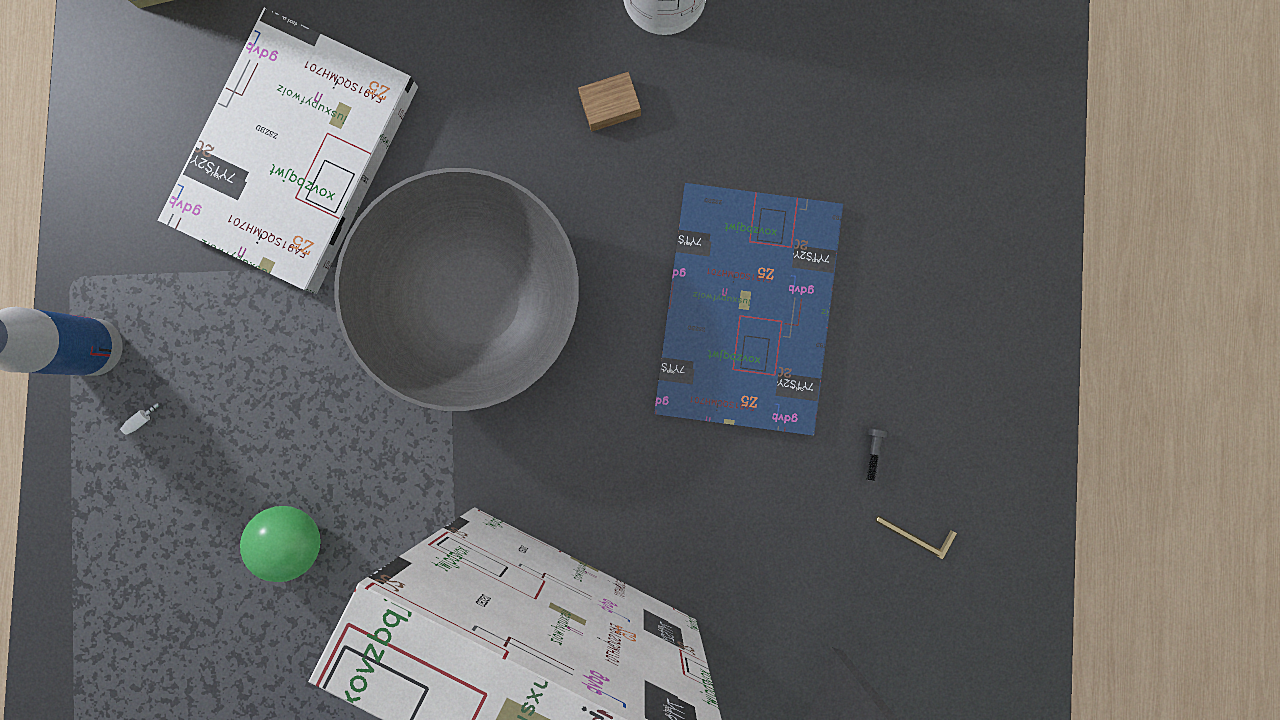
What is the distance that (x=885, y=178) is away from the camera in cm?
74.8

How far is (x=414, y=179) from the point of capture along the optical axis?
2.200 feet

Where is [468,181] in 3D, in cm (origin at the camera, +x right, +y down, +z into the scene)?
(-12.7, -13.2, 68.9)

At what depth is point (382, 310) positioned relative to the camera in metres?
0.72

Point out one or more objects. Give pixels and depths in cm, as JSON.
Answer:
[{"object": "book", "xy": [289, 151], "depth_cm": 72.3}, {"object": "box", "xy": [511, 637], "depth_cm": 46.5}]

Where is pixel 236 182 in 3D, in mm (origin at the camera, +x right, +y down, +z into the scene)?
(-312, -137, 722)

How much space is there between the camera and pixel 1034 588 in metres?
0.73

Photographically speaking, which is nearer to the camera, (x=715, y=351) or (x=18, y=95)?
(x=715, y=351)

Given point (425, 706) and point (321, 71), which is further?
point (321, 71)

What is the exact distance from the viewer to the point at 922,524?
28.98 inches

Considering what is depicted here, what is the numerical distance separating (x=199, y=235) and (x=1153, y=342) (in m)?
1.25

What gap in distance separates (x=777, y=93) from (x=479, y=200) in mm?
254

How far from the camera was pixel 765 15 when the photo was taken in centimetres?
75.3

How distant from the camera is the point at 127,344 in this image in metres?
0.74

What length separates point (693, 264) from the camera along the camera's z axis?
73.4 centimetres

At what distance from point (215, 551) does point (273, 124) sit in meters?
0.34

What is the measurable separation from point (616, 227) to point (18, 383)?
1070mm

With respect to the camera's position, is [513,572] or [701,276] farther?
[701,276]
